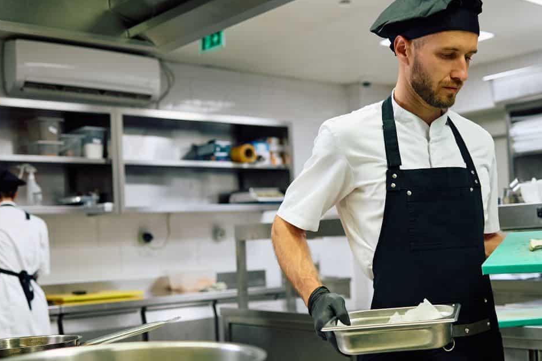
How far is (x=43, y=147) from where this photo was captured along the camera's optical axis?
522 cm

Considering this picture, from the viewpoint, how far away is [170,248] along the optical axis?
6133 mm

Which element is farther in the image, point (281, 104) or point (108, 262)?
point (281, 104)

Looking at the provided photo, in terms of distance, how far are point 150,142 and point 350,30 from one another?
1899 mm

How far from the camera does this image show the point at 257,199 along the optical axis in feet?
20.2

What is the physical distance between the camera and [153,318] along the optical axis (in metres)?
5.21

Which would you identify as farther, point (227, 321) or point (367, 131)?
point (227, 321)

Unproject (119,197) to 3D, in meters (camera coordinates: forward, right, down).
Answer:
(5.36, -1.08, 0.13)

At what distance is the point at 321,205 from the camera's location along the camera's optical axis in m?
1.88

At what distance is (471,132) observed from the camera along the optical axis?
6.66ft

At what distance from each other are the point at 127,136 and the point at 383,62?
2230 millimetres

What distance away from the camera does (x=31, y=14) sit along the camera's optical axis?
7.09ft

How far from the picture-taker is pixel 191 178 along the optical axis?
6.28 meters

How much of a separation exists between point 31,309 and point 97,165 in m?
1.33

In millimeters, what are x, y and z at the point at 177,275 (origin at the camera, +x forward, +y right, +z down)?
(5805, -732, 758)

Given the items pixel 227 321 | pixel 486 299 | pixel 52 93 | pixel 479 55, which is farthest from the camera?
pixel 479 55

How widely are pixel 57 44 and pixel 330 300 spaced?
411cm

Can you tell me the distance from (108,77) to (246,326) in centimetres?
237

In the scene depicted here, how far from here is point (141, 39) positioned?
2.52 metres

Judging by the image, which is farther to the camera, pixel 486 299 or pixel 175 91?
pixel 175 91

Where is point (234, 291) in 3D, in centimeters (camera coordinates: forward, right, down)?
(560, -28, 86)

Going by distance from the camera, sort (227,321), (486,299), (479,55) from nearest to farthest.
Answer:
(486,299) → (227,321) → (479,55)

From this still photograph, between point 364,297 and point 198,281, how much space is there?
1.34m
